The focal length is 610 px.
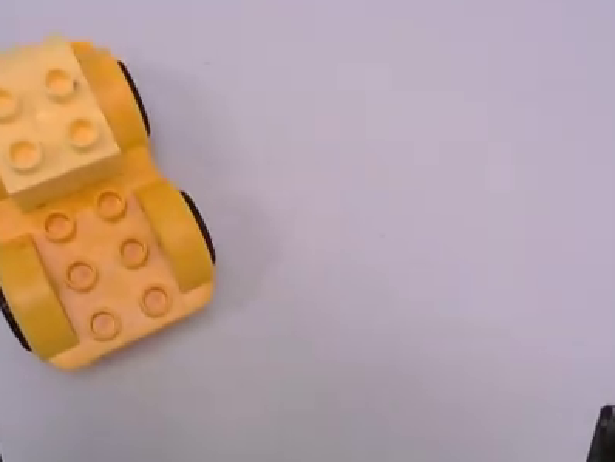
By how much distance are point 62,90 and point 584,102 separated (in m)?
0.211

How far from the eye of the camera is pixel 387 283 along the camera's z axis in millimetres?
219

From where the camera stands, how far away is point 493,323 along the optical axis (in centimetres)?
22.6

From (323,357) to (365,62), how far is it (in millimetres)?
115

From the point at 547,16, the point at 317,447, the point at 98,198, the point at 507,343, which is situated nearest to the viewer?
the point at 98,198

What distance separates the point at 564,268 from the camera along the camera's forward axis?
0.785ft

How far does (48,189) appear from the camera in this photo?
166mm

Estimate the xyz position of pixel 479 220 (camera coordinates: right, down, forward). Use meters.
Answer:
(0.066, -0.004, 0.235)

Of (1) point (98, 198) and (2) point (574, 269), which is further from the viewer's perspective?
(2) point (574, 269)

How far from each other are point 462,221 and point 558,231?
42 millimetres

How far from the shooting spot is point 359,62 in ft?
0.783

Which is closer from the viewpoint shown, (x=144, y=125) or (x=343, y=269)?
(x=144, y=125)

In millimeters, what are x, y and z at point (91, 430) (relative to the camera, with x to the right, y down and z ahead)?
(-66, 61, 184)

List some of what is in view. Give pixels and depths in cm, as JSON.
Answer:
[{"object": "yellow vehicle", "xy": [82, 207], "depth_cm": 17.8}]

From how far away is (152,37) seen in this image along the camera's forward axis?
8.65 inches

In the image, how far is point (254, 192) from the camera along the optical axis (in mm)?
215

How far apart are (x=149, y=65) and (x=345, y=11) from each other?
0.082 m

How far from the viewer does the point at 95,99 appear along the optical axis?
0.549 feet
